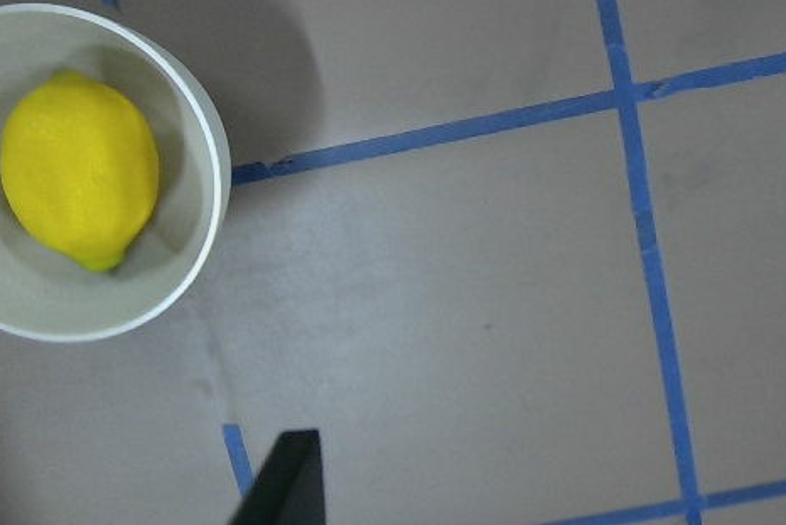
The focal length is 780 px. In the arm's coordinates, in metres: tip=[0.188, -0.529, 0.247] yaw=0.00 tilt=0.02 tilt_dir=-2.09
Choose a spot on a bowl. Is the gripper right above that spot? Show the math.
Bowl: at (16, 286)
Where the gripper would land: (525, 207)
Error right in the image ≈ -0.245 m
Error up in the image ≈ -0.022 m
Image right, in the arm's axes = (cos(yaw), sin(yaw)) = (cos(0.00), sin(0.00)) = (1.000, 0.000)
Image up, in the arm's axes = (-sin(yaw), cos(yaw)) = (0.000, 1.000)
Move = error right × image right + error up × image up = -0.245 × (1.000, 0.000) + (-0.022) × (0.000, 1.000) = (-0.245, -0.022) m
New position = tip + move = (0.188, -0.529) + (-0.245, -0.022) = (-0.057, -0.551) m
Length of the move = √((-0.245)² + (-0.022)²) = 0.246 m
Lined up (within 0.02 m)? 0.246 ≥ 0.02, so no
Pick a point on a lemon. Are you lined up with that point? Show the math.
Lemon: at (80, 167)
Where the gripper would land: (525, 207)
Error right in the image ≈ -0.201 m
Error up in the image ≈ 0.036 m
Image right, in the arm's axes = (cos(yaw), sin(yaw)) = (cos(0.00), sin(0.00)) = (1.000, 0.000)
Image up, in the arm's axes = (-sin(yaw), cos(yaw)) = (0.000, 1.000)
Move = error right × image right + error up × image up = -0.201 × (1.000, 0.000) + 0.036 × (0.000, 1.000) = (-0.201, 0.036) m
New position = tip + move = (0.188, -0.529) + (-0.201, 0.036) = (-0.013, -0.493) m
Length of the move = √((-0.201)² + 0.036²) = 0.204 m
Lined up (within 0.02 m)? 0.204 ≥ 0.02, so no
